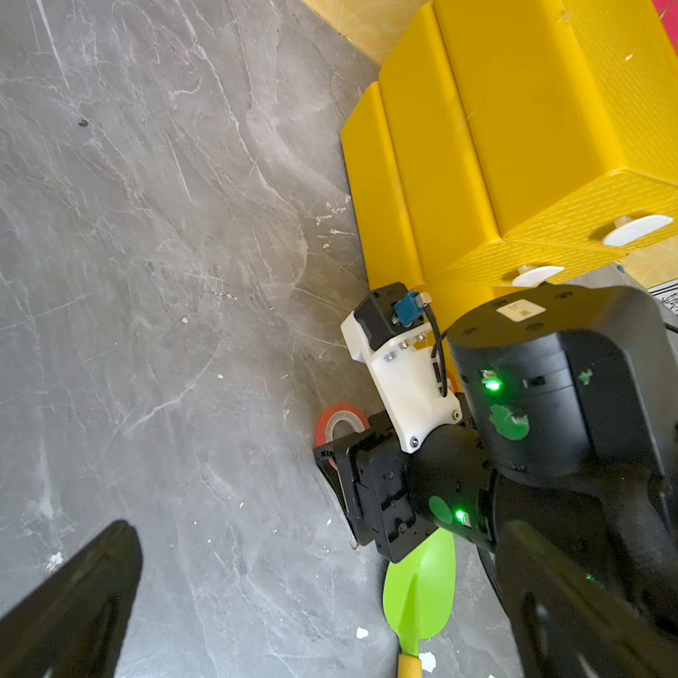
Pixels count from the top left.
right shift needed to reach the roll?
Yes.

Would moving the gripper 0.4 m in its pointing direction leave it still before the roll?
No.

